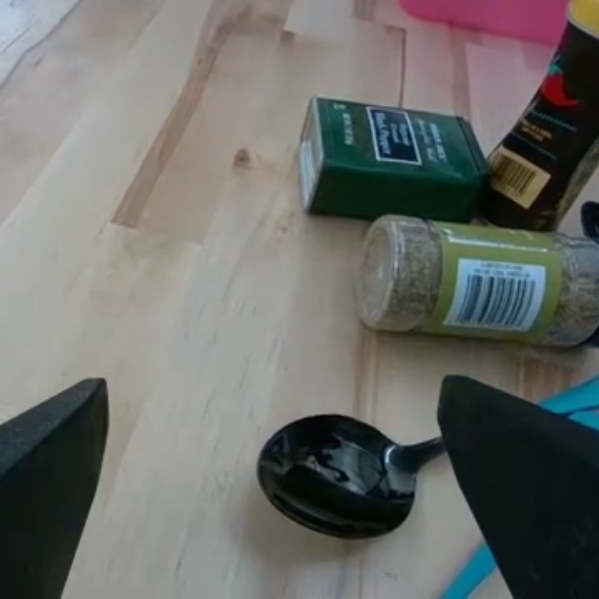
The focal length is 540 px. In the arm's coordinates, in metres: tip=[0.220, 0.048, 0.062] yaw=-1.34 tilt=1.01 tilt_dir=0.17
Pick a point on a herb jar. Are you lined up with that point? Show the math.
Herb jar: pixel (556, 290)
Going straight down, the gripper lands at: (235, 517)
Error right in the image ~ 0.116 m
Error up in the image ~ 0.072 m
Image right, in the arm's axes = (cos(yaw), sin(yaw)) = (cos(-1.34), sin(-1.34)) = (0.229, -0.973)
Image up, in the arm's axes = (-sin(yaw), cos(yaw)) = (0.973, 0.229)
Move = error right * image right + error up * image up = 0.116 * (0.229, -0.973) + 0.072 * (0.973, 0.229) = (0.097, -0.096) m
New position = tip + move = (0.220, 0.048) + (0.097, -0.096) = (0.317, -0.048) m
Length of the move = sqrt(0.097**2 + (-0.096)**2) = 0.136 m
Lined up (within 0.02 m)? 0.136 >= 0.02, so no
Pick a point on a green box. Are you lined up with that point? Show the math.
Green box: pixel (393, 160)
Going straight down, the gripper lands at: (235, 517)
Error right in the image ~ 0.070 m
Error up in the image ~ 0.149 m
Image right, in the arm's axes = (cos(yaw), sin(yaw)) = (cos(-1.34), sin(-1.34)) = (0.229, -0.973)
Image up, in the arm's axes = (-sin(yaw), cos(yaw)) = (0.973, 0.229)
Move = error right * image right + error up * image up = 0.070 * (0.229, -0.973) + 0.149 * (0.973, 0.229) = (0.161, -0.034) m
New position = tip + move = (0.220, 0.048) + (0.161, -0.034) = (0.381, 0.014) m
Length of the move = sqrt(0.161**2 + (-0.034)**2) = 0.165 m
Lined up (within 0.02 m)? 0.165 >= 0.02, so no
